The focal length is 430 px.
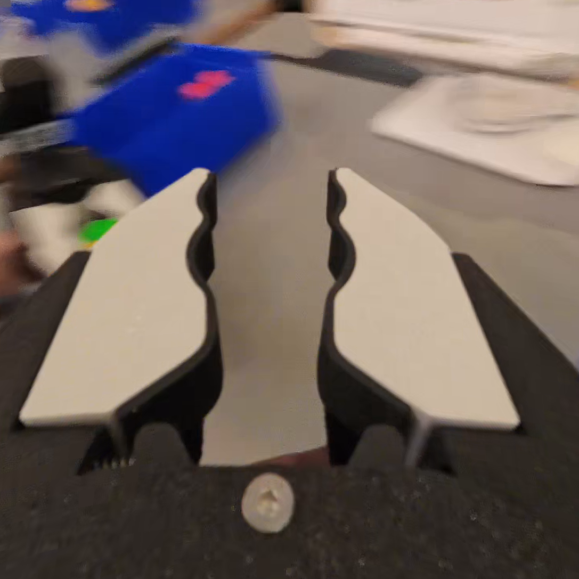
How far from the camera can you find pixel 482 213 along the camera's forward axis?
14.76 inches

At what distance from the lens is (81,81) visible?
0.86 metres

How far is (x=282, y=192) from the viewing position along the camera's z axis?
47.5 centimetres

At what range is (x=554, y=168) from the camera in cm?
37.5

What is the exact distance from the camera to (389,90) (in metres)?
0.54

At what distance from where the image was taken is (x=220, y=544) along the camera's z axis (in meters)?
0.05

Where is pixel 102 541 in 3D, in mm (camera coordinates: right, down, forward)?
(-20, 26, 52)

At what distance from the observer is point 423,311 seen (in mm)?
82

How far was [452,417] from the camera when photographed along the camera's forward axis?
0.223ft

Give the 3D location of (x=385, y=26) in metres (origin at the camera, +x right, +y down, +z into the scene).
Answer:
(0.088, -0.242, 0.354)

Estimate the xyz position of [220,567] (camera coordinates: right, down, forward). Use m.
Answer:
(-0.007, 0.027, 0.051)

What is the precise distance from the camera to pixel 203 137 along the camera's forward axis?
490 millimetres
